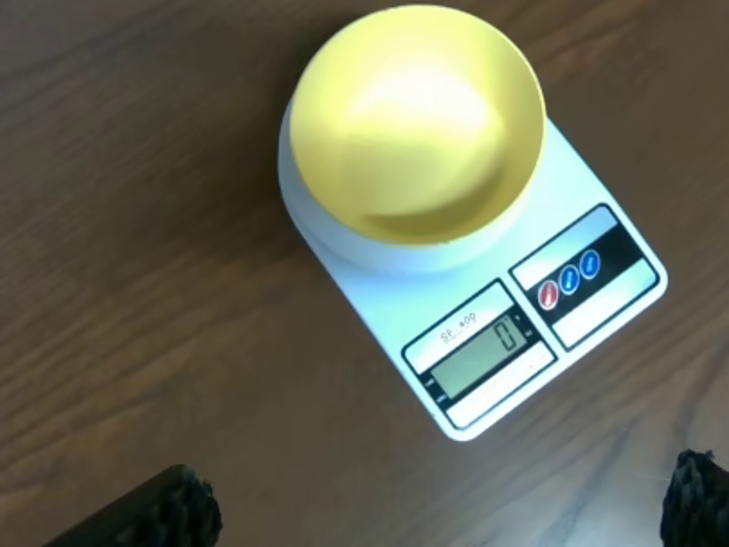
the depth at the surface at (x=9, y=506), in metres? ~0.351 m
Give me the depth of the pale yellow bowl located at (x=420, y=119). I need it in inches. ~12.5 in
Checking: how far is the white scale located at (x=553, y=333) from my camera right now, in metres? ~0.307 m
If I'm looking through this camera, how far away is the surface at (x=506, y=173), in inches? ~11.5 in
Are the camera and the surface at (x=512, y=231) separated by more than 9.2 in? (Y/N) Y
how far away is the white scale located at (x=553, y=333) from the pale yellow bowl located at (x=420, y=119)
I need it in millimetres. ~136 mm
